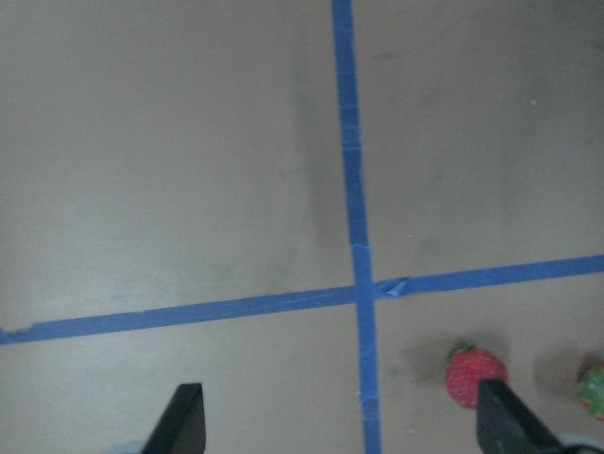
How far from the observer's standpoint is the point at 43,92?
220 millimetres

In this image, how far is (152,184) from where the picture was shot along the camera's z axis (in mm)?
230

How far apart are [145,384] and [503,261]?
0.204 meters

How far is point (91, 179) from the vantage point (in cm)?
22.8

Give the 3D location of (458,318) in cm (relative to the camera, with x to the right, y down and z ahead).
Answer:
(8.6, 5.0, 25.0)

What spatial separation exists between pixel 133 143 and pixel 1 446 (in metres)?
0.183

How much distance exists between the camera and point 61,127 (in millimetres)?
223

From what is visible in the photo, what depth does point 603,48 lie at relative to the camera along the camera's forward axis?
22.9cm

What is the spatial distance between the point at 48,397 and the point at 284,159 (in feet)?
0.590

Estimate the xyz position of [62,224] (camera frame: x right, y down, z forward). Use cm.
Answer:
(-12.1, -0.1, 23.1)

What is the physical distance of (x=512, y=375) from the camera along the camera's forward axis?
0.845ft

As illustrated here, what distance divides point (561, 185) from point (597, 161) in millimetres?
22

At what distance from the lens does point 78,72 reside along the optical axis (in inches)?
8.64

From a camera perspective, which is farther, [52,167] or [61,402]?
[61,402]

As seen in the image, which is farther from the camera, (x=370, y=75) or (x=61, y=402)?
(x=61, y=402)

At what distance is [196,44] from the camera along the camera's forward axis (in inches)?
8.65

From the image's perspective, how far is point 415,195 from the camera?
23.7 cm

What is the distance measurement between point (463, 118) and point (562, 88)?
2.07 inches

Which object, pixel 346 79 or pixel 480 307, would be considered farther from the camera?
pixel 480 307

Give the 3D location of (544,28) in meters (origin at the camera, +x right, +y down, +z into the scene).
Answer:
(0.120, -0.099, 0.226)

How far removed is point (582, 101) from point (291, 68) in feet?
0.491
